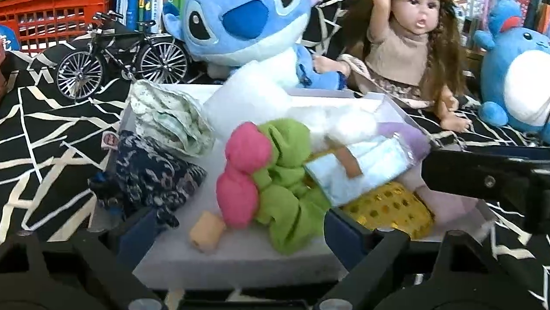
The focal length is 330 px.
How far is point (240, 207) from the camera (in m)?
0.209
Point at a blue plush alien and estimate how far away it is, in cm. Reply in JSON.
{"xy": [248, 9], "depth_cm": 30.7}
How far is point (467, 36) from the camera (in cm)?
50.5
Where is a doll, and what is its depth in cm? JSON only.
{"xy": [400, 30], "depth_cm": 40.0}
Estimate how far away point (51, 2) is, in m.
0.345
